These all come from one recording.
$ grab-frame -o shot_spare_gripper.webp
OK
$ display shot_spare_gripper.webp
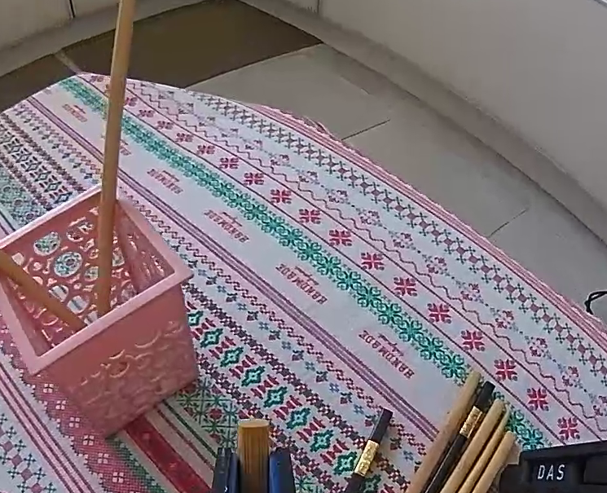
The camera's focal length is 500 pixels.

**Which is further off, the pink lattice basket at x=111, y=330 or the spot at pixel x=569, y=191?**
spot at pixel x=569, y=191

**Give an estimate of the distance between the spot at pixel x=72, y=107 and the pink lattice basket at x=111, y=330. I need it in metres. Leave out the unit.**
0.340

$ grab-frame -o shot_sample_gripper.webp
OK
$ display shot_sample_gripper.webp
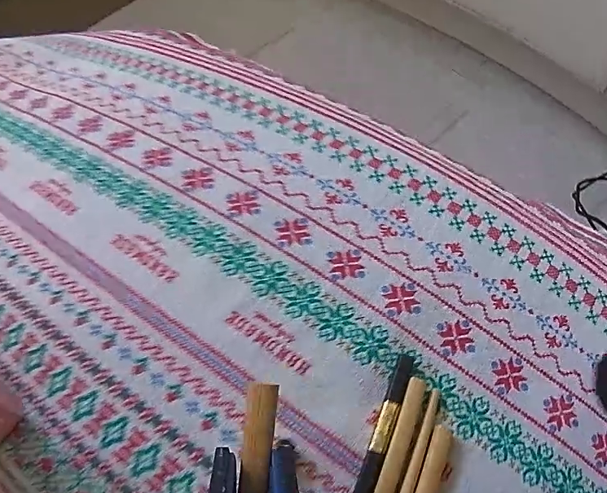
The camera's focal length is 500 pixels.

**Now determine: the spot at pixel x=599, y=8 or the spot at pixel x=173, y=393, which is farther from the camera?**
spot at pixel x=599, y=8

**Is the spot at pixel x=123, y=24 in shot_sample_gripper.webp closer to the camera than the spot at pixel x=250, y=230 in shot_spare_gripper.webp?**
No

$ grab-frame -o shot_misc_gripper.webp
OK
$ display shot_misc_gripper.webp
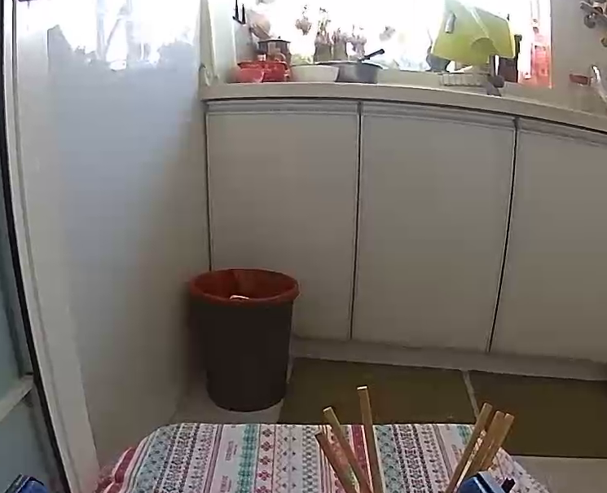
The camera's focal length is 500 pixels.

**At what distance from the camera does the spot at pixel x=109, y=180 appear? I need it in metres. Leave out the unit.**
0.797

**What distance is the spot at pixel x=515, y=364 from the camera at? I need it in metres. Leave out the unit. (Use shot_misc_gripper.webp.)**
1.352

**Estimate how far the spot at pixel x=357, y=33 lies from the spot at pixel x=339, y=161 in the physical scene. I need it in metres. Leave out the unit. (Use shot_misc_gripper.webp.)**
0.755

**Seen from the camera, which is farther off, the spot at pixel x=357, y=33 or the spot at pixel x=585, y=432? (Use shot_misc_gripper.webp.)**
spot at pixel x=357, y=33

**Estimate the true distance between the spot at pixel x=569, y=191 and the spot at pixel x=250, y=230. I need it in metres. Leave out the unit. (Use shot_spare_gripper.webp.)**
0.663

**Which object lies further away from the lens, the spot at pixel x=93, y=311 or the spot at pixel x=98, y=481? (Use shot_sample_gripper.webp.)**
spot at pixel x=93, y=311

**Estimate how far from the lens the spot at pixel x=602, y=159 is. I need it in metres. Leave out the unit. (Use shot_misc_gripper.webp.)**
1.164

